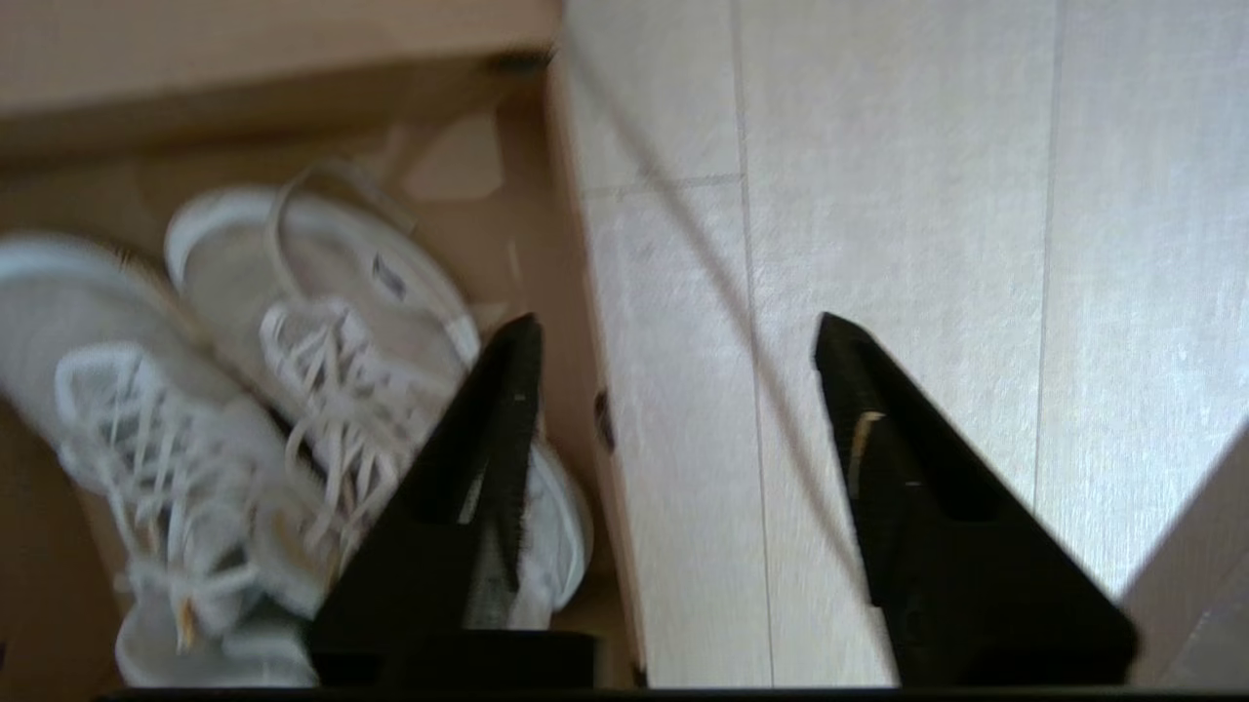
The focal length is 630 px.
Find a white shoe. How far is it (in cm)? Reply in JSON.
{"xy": [332, 310], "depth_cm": 31.5}
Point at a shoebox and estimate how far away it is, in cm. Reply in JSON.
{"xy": [180, 98], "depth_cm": 23.8}
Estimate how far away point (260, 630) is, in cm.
30.2
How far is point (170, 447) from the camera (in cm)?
30.3
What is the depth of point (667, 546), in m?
0.42
